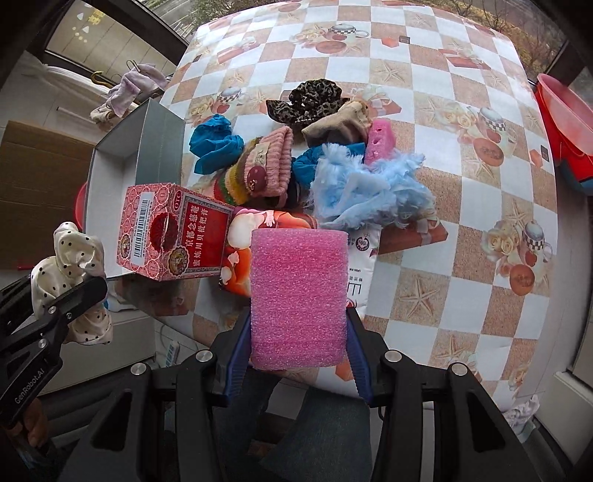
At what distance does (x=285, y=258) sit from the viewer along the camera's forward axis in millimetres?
104

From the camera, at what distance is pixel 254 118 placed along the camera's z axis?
0.299 meters

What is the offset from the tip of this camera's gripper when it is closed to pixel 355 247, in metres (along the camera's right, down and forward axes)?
(0.048, -0.042, 0.067)

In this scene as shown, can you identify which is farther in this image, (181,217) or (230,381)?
(181,217)

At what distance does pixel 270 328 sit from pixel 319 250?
0.142 ft

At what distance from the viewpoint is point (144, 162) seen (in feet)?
0.830

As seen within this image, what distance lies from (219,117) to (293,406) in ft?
3.388

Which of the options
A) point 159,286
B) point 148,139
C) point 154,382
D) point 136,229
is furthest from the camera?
point 159,286

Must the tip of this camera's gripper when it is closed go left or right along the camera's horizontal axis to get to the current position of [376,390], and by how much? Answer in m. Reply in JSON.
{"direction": "right", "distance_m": 0.025}

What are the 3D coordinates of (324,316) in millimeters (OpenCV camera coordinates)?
(12, 29, 105)

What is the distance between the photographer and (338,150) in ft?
0.563

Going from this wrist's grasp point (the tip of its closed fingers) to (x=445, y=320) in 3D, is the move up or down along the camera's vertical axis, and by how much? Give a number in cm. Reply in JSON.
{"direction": "down", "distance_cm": 4.4}

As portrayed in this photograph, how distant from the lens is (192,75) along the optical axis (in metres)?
0.344

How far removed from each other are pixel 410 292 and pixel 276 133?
0.754ft

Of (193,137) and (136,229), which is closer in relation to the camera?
(136,229)

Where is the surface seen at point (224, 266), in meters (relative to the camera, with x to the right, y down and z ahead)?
(-0.078, 0.014, 0.230)

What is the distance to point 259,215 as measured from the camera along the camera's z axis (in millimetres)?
223

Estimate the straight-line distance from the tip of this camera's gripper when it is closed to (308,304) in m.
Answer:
0.028

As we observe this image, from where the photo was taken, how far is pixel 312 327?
0.104 meters

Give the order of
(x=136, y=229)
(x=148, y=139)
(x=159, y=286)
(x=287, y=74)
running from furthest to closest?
(x=159, y=286) → (x=287, y=74) → (x=148, y=139) → (x=136, y=229)

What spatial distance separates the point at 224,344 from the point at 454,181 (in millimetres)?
290

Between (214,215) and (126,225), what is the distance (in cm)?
8.9

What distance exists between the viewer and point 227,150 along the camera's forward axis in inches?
9.96

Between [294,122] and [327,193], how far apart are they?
0.142 meters

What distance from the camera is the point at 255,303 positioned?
4.12 inches

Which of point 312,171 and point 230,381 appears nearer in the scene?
point 230,381

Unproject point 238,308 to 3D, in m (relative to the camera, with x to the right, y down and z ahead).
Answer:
(-0.081, 0.073, 0.292)
